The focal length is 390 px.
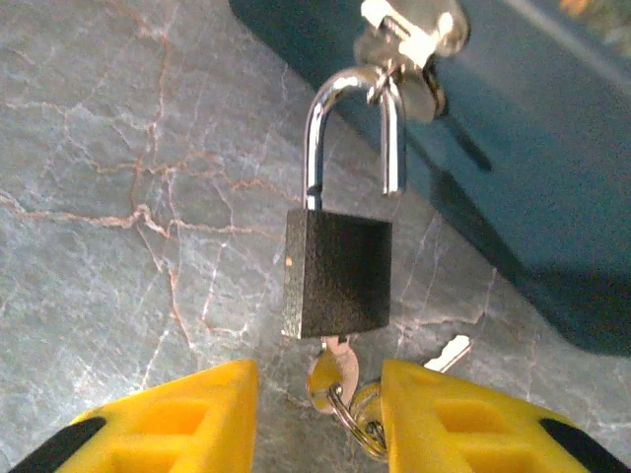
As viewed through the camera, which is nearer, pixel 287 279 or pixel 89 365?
pixel 287 279

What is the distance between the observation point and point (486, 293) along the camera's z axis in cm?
10.8

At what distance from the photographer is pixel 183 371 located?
0.356ft

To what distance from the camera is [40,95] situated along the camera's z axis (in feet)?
0.434

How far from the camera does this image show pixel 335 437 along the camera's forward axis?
102 mm

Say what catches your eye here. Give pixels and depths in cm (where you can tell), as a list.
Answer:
- key ring [347, 421]
- padlock [337, 273]: 8.2 cm
- metal hasp [409, 30]

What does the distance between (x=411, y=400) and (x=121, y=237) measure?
9.6 cm

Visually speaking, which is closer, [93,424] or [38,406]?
[93,424]

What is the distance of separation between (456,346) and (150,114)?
120 millimetres

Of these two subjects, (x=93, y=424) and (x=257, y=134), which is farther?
(x=257, y=134)

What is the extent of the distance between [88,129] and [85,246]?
0.132 feet

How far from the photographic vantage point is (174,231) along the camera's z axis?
0.387ft

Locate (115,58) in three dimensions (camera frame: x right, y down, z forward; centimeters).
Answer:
(-7.1, -6.1, 13.4)

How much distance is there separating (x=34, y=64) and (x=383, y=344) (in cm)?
15.2

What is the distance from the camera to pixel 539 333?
0.345 feet

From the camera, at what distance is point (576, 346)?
0.103 meters

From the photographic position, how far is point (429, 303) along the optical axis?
10.9 centimetres

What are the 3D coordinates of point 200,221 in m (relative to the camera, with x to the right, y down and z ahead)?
(-0.036, -0.004, 0.118)
